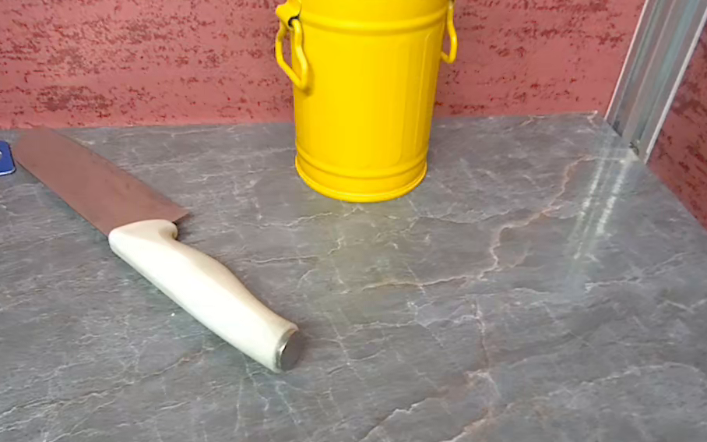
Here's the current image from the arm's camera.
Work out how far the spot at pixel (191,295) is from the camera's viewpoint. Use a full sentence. Seen from the camera, the spot at pixel (191,295) lies at a depth of 0.250m.
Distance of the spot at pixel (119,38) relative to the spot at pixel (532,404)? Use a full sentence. The spot at pixel (119,38) lies at a distance from the spot at pixel (532,404) of about 0.370m.
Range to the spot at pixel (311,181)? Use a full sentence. Looking through the camera, the spot at pixel (311,181) is about 0.357m away.
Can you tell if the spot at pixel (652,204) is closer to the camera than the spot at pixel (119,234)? No
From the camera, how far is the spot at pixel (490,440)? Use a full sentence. Seen from the camera, the spot at pixel (490,440) lies at a depth of 0.212m.
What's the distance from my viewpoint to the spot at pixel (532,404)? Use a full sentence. In camera coordinates, the spot at pixel (532,404) has a depth of 0.226m.
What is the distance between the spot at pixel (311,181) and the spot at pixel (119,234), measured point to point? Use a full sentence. The distance of the spot at pixel (311,181) from the spot at pixel (119,234) is about 0.125m.
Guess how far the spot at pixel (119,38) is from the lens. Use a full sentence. Relative to the camera, the spot at pixel (119,38) sits at a depth of 0.411m.
